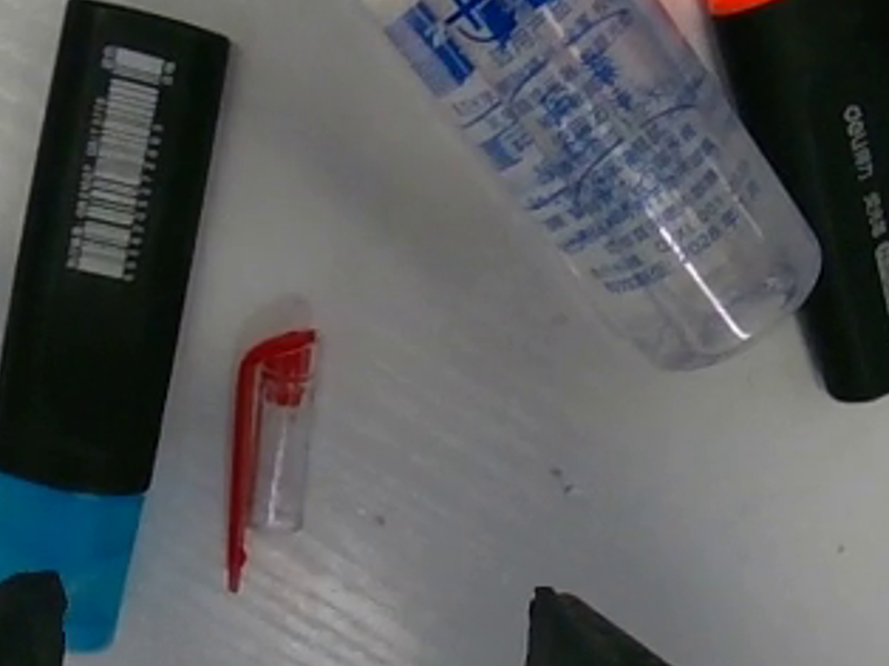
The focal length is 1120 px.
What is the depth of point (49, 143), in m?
0.161
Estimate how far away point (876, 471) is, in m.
0.211
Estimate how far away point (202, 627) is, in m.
0.210
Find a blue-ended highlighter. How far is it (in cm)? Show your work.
Location: (140, 77)
Opposite edges: (9, 312), (175, 343)
Size in the image = sqrt((175 - 9)^2 + (343 - 312)^2) = 169 px
Real size ≈ 2.6 cm
Depth = focal length * real size / size in the image = 1120 * 2.6 / 169 = 17.2 cm
